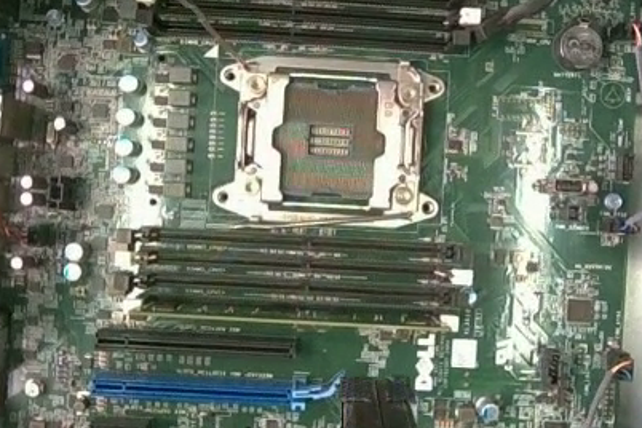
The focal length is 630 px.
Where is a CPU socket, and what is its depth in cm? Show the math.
Location: (328, 128)
Edge pixels: (239, 138), (422, 145)
Apparent size = √((422 − 239)² + (145 − 138)²) = 183 px
True size ≈ 8.4 cm
Distance = focal length × true size ÷ apparent size = 630 × 8.4 ÷ 183 = 28.9 cm
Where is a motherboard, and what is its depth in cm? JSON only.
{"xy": [281, 189], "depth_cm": 28.7}
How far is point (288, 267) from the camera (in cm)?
28.8
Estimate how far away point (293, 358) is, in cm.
28.9
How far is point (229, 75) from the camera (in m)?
0.290
